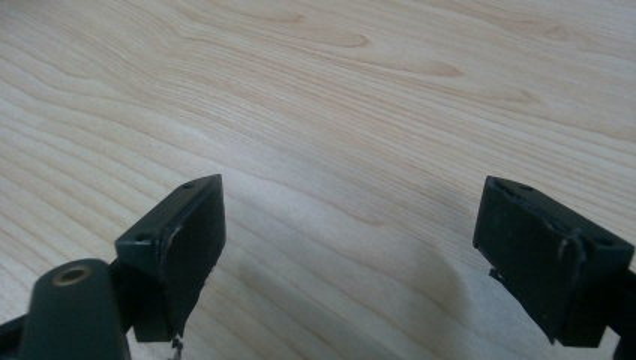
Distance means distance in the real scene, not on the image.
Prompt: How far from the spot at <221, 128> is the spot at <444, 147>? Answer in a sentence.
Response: It comes to 9.7 centimetres.

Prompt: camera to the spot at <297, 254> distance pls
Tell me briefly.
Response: Approximately 11.3 centimetres.

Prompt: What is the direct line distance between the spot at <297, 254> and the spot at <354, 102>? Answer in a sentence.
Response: The distance is about 7.6 centimetres.

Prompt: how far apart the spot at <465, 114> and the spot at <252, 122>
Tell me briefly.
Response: approx 9.6 centimetres

